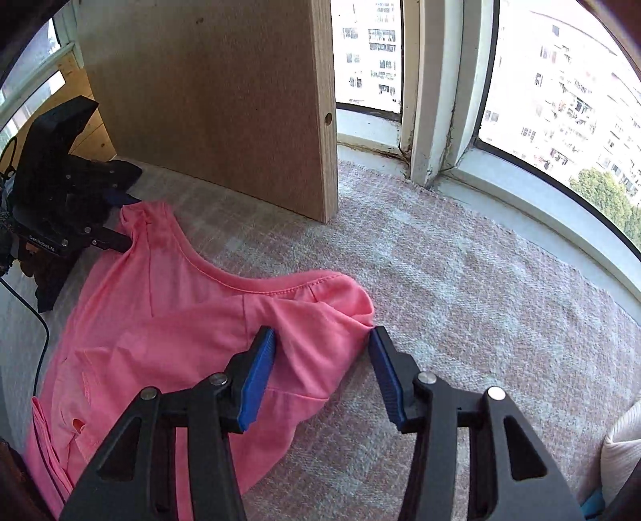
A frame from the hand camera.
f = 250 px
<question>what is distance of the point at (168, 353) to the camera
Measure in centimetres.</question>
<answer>12.3 centimetres</answer>
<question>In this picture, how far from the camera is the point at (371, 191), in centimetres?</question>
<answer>18.3 centimetres</answer>
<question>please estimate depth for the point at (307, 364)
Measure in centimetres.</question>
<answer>11.4 centimetres</answer>
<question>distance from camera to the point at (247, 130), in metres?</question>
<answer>0.140 metres</answer>
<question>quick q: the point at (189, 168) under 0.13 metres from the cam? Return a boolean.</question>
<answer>false</answer>
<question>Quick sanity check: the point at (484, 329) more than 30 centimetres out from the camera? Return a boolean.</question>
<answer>false</answer>
